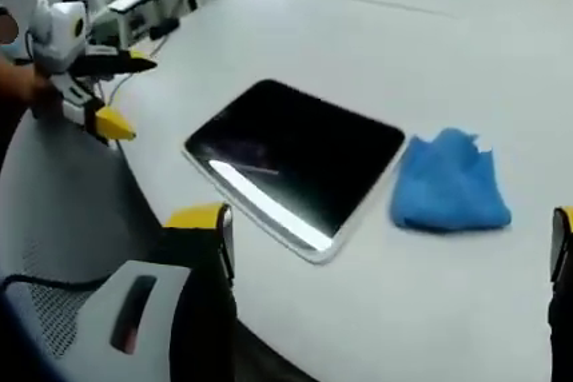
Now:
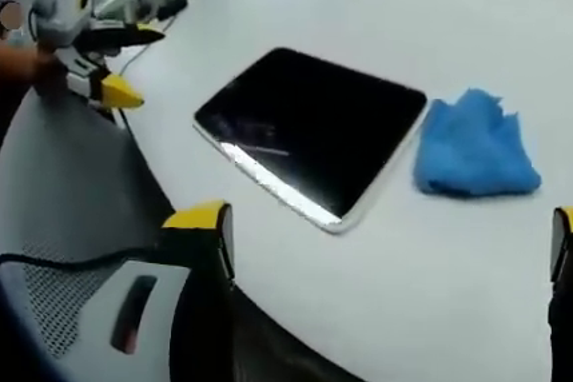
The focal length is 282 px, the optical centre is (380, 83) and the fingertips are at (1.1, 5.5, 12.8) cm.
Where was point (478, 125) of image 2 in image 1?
[453, 163]
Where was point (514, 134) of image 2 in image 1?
[489, 171]
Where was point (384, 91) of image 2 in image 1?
[364, 127]
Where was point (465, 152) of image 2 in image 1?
[440, 190]
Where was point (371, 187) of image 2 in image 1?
[351, 221]
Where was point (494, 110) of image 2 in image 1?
[470, 148]
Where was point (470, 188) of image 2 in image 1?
[445, 225]
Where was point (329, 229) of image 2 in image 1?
[311, 259]
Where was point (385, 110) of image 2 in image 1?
[365, 145]
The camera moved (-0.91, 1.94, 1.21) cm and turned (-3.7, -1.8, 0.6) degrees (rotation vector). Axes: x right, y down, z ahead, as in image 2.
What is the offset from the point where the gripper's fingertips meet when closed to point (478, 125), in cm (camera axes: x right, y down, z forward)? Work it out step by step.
Same point in image 1: (453, 163)
Lens distortion: too large to triangulate
Depth by eye ≈ 21.6 cm
Right of the camera ≈ 7.9 cm
Down from the camera ≈ 3.4 cm
From the fingertips = (right, down, depth) - fingertips = (7.9, 3.4, 21.6) - (1.1, 5.5, 12.8) = (6.8, -2.1, 8.8) cm
Would closing now pinch that exact spot? no
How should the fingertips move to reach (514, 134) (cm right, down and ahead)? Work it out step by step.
Same point in image 1: (489, 171)
Lens distortion: too large to triangulate
Depth by eye ≈ 22.0 cm
Right of the camera ≈ 11.6 cm
Down from the camera ≈ 4.4 cm
From the fingertips = (right, down, depth) - fingertips = (11.6, 4.4, 22.0) - (1.1, 5.5, 12.8) = (10.5, -1.1, 9.2) cm
Would closing now pinch that exact spot? no
